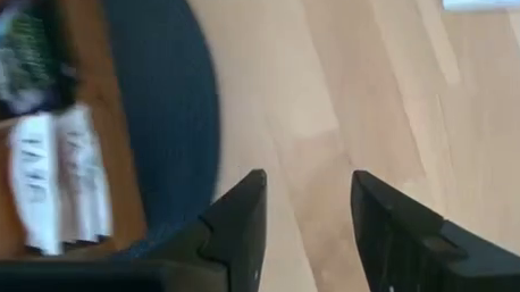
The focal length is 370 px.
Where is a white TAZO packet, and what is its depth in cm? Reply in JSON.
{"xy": [32, 139], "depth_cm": 18.2}
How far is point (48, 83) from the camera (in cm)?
19.8
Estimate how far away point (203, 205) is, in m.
0.25
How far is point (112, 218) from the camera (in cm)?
18.4
